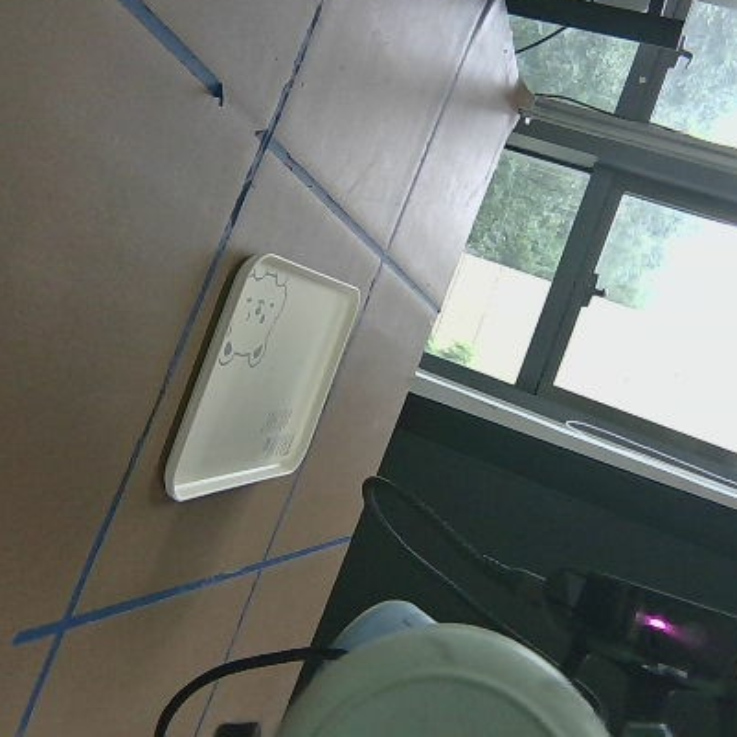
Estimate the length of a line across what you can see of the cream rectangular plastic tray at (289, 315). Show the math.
Physical size ≈ 22.3 cm
Edge pixels: (225, 487), (305, 268)
Size in pixels = √((305 - 225)² + (487 - 268)²) = 233 px
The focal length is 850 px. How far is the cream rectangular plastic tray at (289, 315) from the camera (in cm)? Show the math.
Distance = focal length × physical size / size in pixels = 850 × 22.3 / 233 = 81.4 cm
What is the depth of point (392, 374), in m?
1.28
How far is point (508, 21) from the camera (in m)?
1.22
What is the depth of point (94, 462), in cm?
59.6
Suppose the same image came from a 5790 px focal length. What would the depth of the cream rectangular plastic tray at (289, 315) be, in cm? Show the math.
Distance = focal length × physical size / size in pixels = 5790 × 22.3 / 233 = 554.2 cm
